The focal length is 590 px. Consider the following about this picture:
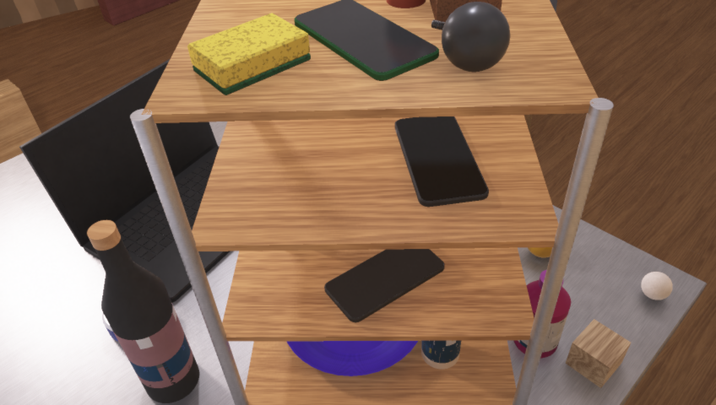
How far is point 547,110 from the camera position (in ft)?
1.549

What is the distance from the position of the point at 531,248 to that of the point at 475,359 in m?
0.224

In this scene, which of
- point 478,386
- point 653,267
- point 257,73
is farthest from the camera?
point 653,267

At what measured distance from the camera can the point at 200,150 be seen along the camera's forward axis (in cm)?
120.0

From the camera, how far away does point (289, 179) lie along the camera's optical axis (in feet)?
2.165

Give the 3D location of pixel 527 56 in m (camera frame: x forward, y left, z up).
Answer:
(0.527, -0.151, 0.130)

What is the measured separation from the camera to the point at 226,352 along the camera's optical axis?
70.6 cm

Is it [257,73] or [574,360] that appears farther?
[574,360]

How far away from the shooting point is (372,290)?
28.60 inches

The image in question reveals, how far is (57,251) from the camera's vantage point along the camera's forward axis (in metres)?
1.044

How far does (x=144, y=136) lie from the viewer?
489mm

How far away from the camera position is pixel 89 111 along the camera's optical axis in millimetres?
986

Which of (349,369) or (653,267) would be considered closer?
(349,369)

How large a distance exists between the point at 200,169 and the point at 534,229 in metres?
0.770

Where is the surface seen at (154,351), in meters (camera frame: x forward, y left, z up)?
(0.738, 0.254, -0.185)

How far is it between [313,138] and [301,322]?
22.1 cm

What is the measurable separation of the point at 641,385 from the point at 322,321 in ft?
3.653

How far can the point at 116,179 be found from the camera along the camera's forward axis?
1057mm

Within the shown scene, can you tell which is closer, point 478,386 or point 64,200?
point 478,386

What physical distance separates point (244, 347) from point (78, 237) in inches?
14.89

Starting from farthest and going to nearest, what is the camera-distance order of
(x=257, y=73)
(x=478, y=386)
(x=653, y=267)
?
1. (x=653, y=267)
2. (x=478, y=386)
3. (x=257, y=73)

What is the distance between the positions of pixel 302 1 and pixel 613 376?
0.640m

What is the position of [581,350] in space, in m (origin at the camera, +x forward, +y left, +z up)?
(0.795, -0.299, -0.199)
